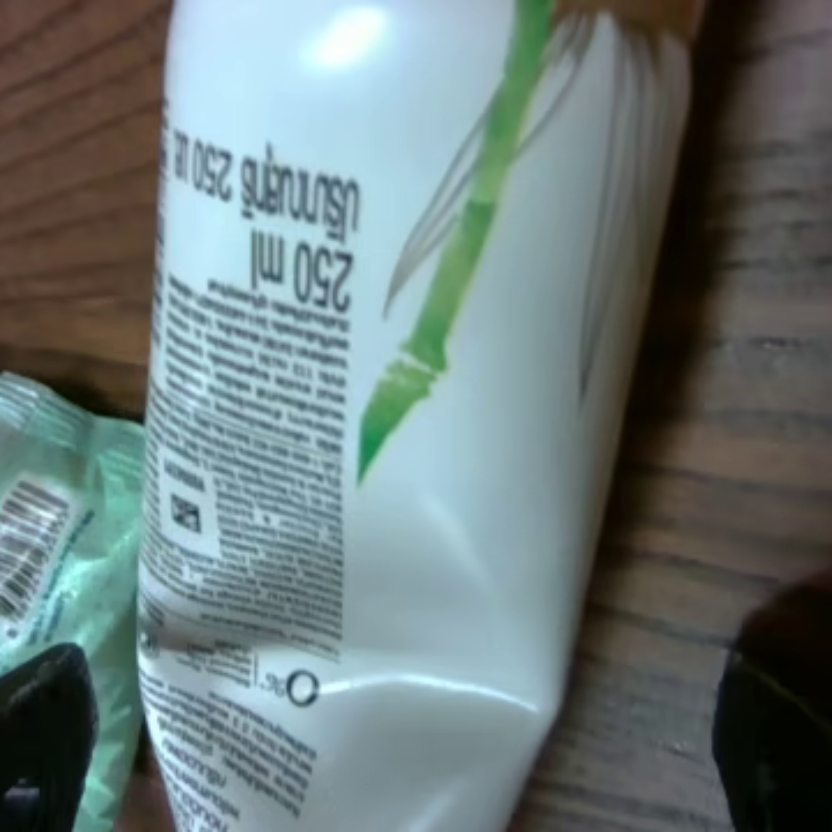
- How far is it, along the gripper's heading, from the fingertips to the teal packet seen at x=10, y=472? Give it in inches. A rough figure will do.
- 2 inches.
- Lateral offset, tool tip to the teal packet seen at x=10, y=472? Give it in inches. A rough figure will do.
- Left 3 inches.
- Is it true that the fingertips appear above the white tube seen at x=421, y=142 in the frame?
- No.
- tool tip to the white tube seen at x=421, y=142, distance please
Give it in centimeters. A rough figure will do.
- 7 centimeters.
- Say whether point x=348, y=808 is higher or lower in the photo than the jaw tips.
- Lower.
